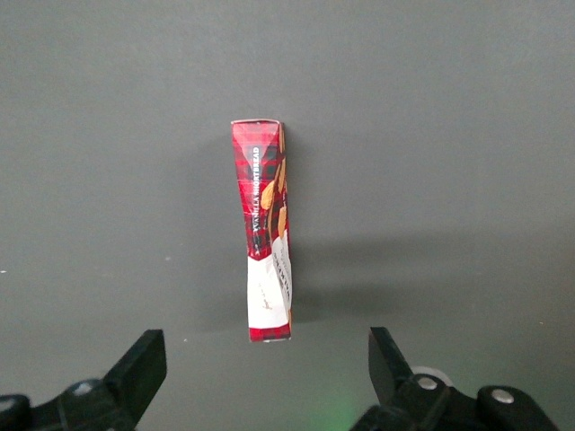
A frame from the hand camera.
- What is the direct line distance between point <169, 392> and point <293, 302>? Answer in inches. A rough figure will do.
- 9in
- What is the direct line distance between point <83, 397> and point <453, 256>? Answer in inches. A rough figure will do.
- 17in
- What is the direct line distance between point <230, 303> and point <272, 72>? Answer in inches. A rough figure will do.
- 11in
